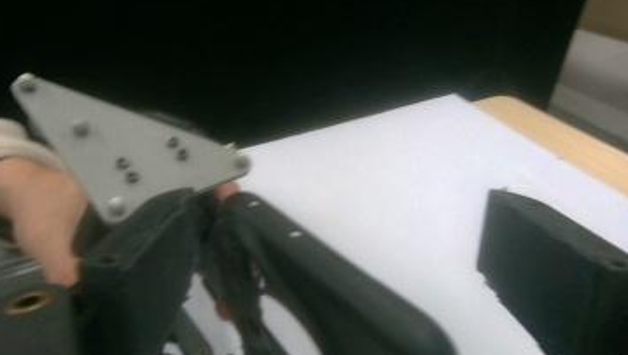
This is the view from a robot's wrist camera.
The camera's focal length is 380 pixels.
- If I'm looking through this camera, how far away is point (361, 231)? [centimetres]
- 36.9 centimeters
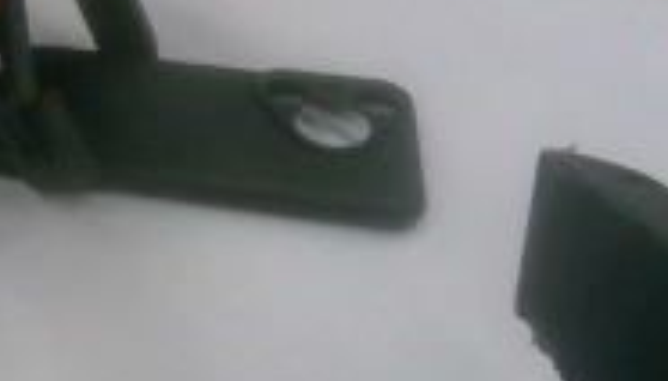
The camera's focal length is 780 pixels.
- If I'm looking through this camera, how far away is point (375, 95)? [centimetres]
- 32.0 centimeters
